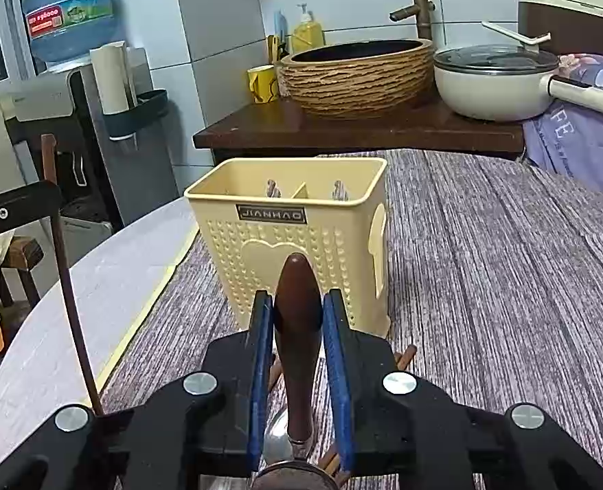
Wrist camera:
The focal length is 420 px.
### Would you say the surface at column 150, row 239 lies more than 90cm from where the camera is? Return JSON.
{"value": false}

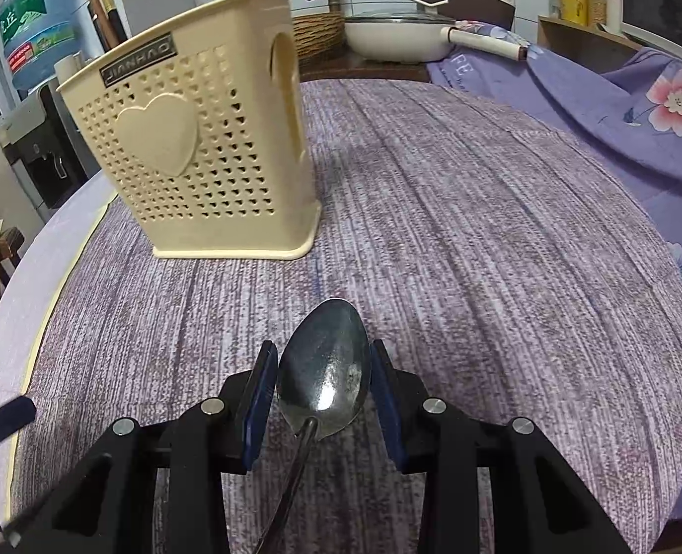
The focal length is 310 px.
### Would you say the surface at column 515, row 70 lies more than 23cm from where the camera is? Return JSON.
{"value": true}

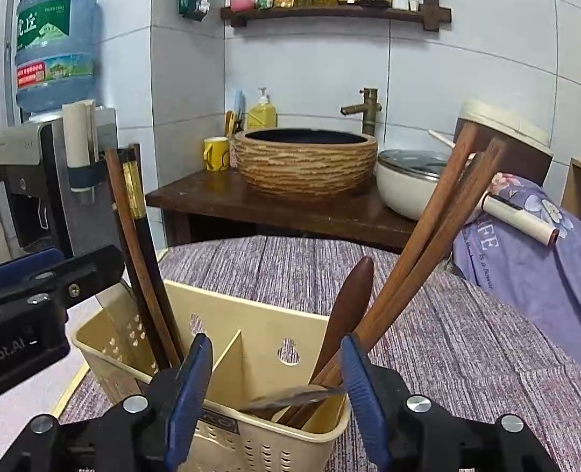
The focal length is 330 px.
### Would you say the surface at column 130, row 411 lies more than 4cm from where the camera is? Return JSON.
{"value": true}

